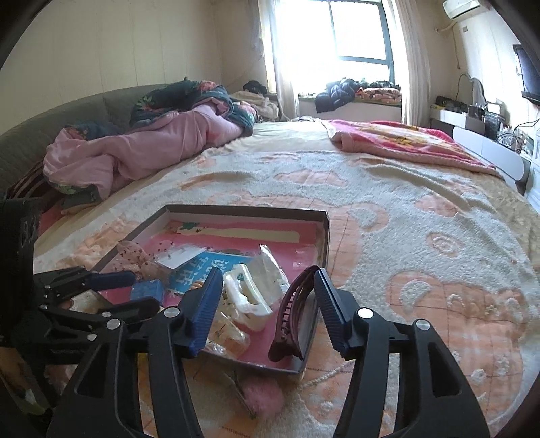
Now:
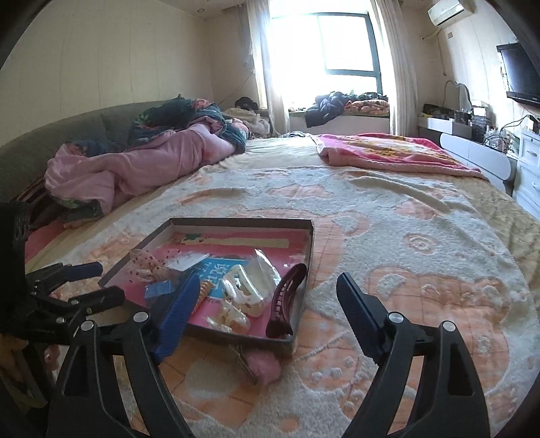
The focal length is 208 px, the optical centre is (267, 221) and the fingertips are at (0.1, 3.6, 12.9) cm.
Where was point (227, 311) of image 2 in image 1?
[223, 326]
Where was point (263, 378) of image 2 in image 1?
[262, 414]
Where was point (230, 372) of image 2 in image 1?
[224, 395]
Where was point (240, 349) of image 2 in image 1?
[235, 376]
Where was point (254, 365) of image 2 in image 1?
[252, 398]
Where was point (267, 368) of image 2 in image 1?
[267, 402]
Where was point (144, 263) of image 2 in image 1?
[133, 257]
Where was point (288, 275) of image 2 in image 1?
[299, 279]
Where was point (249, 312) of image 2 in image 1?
[249, 325]
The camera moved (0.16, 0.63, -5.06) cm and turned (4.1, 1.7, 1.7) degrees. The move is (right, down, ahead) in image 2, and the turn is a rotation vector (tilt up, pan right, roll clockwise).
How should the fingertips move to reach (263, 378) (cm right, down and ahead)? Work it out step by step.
In image 1: (262, 414)
Lens distortion: too large to triangulate
Estimated depth ≈ 13.5 cm
Right of the camera ≈ -0.4 cm
Down from the camera ≈ 13.0 cm
Offset = (right, down, depth) - fingertips = (-0.4, 13.0, 13.5) - (0.1, 3.6, 12.9) = (-0.5, 9.4, 0.6) cm
Would the fingertips close on that exact spot? no
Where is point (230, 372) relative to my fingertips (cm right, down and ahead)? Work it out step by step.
In image 1: (224, 395)
Lens distortion: too large to triangulate
Estimated depth ≈ 15.9 cm
Right of the camera ≈ -3.6 cm
Down from the camera ≈ 14.6 cm
Offset = (right, down, depth) - fingertips = (-3.6, 14.6, 15.9) - (0.1, 3.6, 12.9) = (-3.7, 11.0, 3.0) cm
Would the fingertips close on that exact spot? no
